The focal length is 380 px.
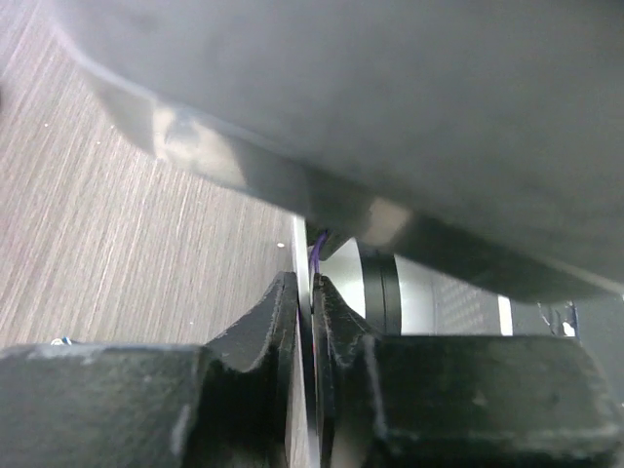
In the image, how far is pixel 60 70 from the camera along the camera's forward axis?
39.2 cm

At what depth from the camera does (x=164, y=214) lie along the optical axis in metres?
0.34

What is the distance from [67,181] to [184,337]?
18.4 cm

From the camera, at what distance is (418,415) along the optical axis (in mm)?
31

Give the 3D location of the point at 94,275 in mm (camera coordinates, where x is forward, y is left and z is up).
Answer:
(314, 181, -33)

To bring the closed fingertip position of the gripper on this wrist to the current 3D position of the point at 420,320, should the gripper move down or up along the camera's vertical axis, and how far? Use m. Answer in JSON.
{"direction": "down", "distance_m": 0.020}

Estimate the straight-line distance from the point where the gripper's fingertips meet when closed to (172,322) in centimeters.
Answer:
19.5

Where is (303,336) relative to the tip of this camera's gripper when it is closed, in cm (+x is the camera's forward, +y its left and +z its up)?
(-3.9, -0.1, -1.1)

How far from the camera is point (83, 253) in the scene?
0.32 meters

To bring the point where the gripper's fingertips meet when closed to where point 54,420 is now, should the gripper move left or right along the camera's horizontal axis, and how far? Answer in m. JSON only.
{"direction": "left", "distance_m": 0.017}

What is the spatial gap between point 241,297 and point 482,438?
29.4 cm

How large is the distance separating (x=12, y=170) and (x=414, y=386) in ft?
1.42

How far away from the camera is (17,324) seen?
298mm

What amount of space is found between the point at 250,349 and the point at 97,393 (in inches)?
1.85

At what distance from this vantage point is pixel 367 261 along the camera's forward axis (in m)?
0.19

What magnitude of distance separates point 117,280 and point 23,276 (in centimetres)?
7.7

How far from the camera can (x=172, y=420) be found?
30 mm

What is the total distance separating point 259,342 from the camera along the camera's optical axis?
0.08m

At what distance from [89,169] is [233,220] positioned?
146 millimetres

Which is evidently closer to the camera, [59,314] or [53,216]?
[59,314]

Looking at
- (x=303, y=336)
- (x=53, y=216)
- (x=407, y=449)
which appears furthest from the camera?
(x=53, y=216)

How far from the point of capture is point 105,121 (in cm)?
37.0

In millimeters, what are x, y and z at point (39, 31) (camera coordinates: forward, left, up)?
(410, 296, 221)

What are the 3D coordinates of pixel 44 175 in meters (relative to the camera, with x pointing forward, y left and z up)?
(0.347, 0.246, 0.056)

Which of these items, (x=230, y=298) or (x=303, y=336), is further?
(x=230, y=298)

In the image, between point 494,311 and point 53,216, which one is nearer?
point 494,311

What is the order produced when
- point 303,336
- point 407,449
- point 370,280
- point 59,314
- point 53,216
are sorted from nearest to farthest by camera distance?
1. point 407,449
2. point 303,336
3. point 370,280
4. point 59,314
5. point 53,216
